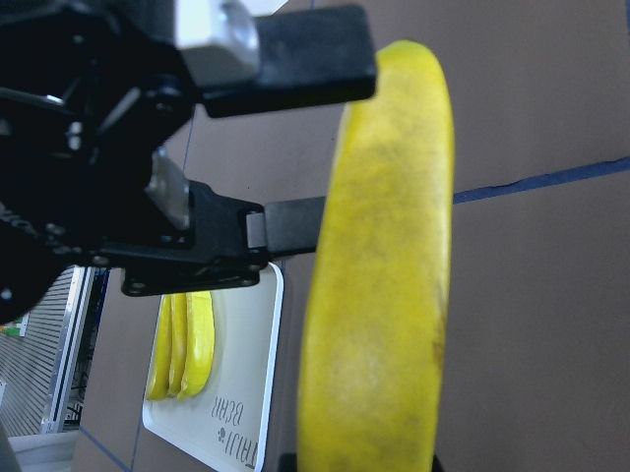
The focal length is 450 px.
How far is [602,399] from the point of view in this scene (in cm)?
28.1

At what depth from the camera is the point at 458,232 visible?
390 millimetres

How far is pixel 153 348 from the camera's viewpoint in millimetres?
831

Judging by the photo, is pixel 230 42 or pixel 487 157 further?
pixel 487 157

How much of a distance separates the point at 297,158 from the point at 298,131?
0.04 m

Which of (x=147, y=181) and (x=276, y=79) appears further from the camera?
(x=147, y=181)

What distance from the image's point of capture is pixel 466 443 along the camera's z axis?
343 mm

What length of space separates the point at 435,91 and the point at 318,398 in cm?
9.0

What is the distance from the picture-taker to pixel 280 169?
0.65 m

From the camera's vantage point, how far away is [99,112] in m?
0.11

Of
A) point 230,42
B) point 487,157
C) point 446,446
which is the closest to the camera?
point 230,42

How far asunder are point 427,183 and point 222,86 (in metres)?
0.06

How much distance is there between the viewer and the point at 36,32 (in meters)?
0.10

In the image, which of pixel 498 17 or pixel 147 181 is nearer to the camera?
pixel 147 181

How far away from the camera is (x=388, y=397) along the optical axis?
10.6 cm

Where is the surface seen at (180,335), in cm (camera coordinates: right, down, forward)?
(-20.8, 15.6, 69.9)

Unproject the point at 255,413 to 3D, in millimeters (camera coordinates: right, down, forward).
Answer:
(-74, 219, 556)

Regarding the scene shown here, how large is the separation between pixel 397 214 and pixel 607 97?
0.29 m

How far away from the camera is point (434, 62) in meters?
0.14

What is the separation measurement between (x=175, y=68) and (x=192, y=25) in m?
0.01

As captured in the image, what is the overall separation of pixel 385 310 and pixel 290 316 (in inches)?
17.70

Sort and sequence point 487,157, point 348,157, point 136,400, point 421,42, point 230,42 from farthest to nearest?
point 136,400
point 421,42
point 487,157
point 348,157
point 230,42

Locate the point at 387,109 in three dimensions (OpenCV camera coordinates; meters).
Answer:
(0.020, -0.035, 0.126)
